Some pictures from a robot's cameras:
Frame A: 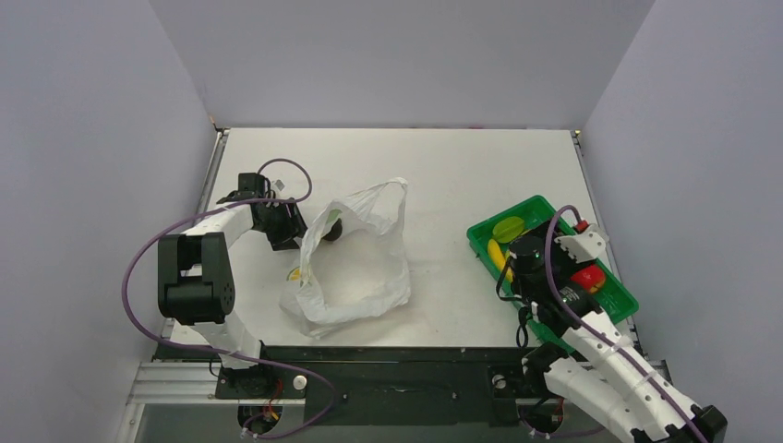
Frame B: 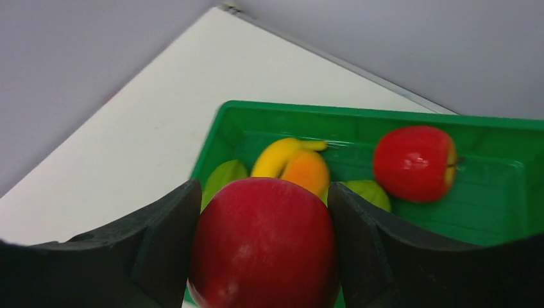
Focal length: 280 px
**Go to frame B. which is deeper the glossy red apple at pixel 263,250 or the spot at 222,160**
spot at 222,160

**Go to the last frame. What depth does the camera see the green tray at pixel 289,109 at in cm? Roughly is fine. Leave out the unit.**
35

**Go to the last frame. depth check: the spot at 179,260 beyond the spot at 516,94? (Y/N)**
N

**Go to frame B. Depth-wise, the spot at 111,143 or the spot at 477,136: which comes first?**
spot at 477,136

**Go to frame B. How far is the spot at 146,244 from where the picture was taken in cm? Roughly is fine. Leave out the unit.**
8

